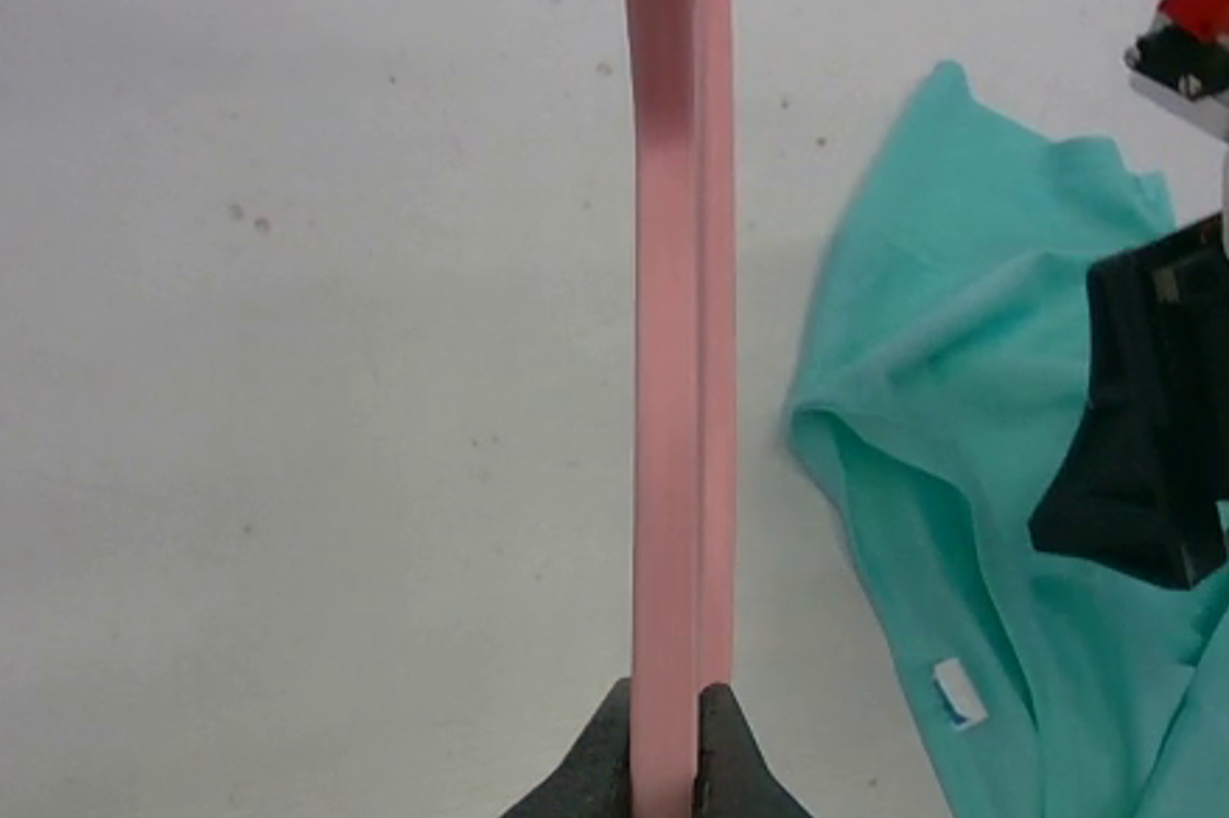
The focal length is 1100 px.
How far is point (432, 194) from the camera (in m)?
0.459
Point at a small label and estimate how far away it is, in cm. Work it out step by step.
Location: (967, 710)
Edges: (942, 661), (973, 723)
Size in the image = √((973 - 942)² + (723 - 661)²) = 69 px
True size ≈ 2.7 cm
Distance = focal length × true size / size in the image = 1100 × 2.7 / 69 = 43.0 cm
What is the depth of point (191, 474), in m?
0.385
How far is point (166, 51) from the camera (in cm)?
45.1
